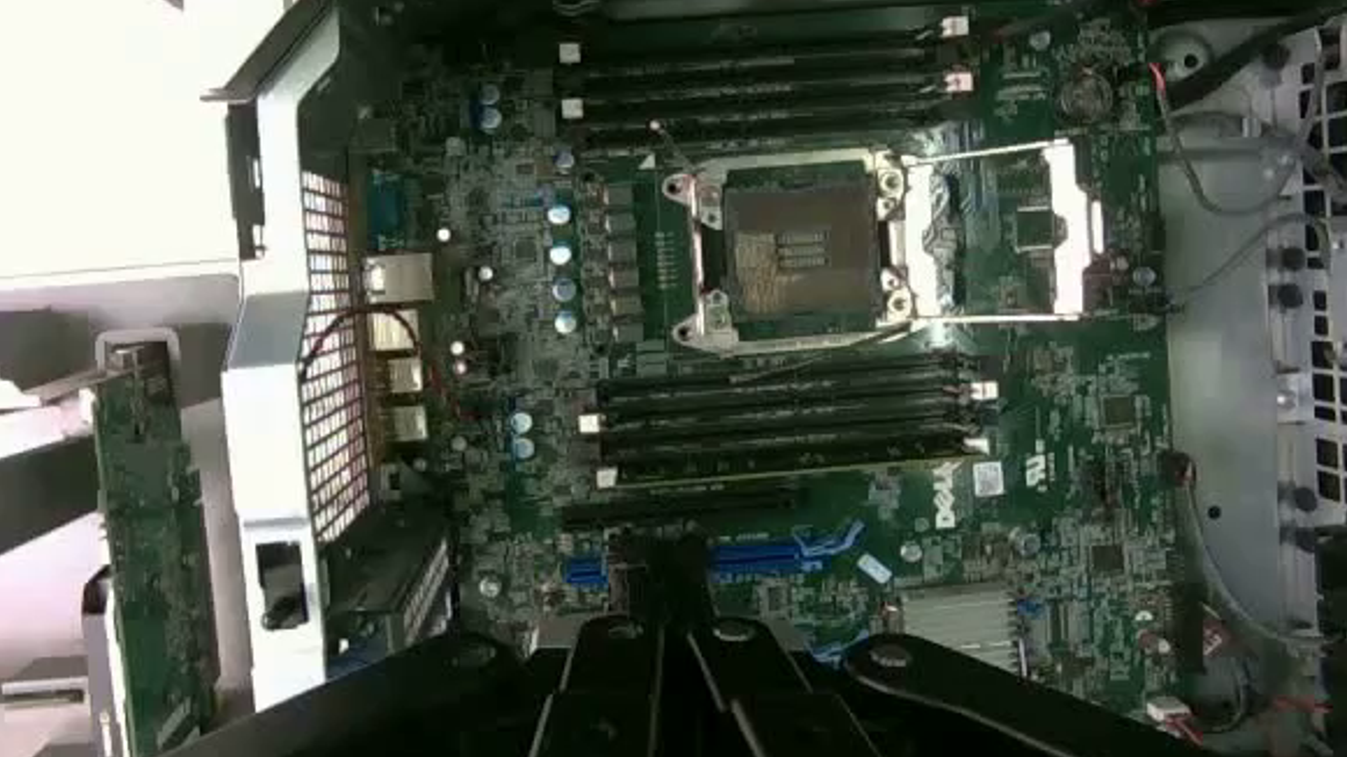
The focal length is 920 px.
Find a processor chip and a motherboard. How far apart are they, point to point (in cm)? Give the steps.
Processor chip: pixel (802, 244), depth ≈ 34.9 cm
Motherboard: pixel (797, 291), depth ≈ 35.0 cm
Difference across the image ≈ 1.8 cm
Depth difference = 35.0 − 34.9 = 0.1 cm
Total distance = √(difference across the image² + depth difference²) = √(1.8² + 0.1²) = 1.8 cm
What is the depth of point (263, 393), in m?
0.200
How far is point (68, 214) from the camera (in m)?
0.365
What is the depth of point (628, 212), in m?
0.347
